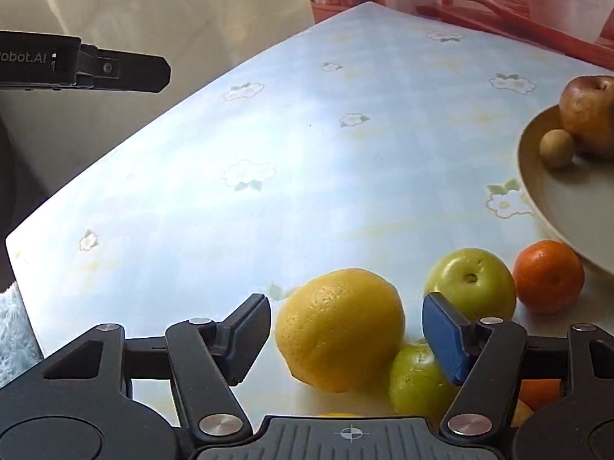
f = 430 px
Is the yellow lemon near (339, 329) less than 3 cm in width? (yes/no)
No.
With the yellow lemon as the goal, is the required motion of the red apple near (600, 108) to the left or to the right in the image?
left
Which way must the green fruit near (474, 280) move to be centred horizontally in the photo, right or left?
left
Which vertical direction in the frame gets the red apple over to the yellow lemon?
down
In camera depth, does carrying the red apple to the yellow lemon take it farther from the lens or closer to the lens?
closer
